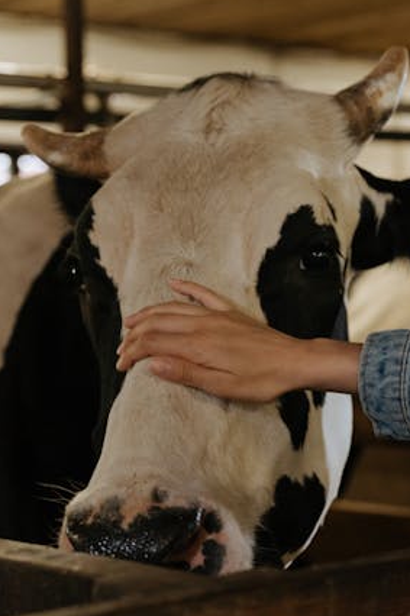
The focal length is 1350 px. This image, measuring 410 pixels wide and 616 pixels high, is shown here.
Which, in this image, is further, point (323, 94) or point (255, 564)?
point (323, 94)

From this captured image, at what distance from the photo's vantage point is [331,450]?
2.12m

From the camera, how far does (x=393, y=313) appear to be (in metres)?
5.43

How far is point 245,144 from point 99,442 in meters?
0.47

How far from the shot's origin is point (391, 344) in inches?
46.8

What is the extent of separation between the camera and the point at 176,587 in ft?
2.62

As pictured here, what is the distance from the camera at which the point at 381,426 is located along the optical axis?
1.20 meters

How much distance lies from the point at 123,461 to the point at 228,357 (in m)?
0.20

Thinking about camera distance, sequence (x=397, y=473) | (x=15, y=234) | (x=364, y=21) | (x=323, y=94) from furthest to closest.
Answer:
(x=364, y=21), (x=397, y=473), (x=15, y=234), (x=323, y=94)

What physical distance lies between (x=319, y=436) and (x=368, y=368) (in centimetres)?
78

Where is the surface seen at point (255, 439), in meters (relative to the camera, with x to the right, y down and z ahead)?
(0.06, 0.17, 1.72)

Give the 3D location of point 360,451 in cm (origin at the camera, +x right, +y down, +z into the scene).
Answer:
(60, 55, 520)

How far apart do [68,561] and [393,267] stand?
4.75ft

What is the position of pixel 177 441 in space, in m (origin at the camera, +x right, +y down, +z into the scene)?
(-0.03, 0.16, 1.59)

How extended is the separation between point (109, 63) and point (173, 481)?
7.02 m

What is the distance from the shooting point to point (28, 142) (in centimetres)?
222

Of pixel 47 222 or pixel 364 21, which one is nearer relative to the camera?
pixel 47 222

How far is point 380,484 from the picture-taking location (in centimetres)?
522

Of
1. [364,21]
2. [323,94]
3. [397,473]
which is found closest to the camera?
[323,94]

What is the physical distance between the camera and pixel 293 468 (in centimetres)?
183

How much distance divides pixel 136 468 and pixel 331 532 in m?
2.48

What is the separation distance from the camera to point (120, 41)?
8.34 metres

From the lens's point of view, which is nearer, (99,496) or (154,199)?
(99,496)
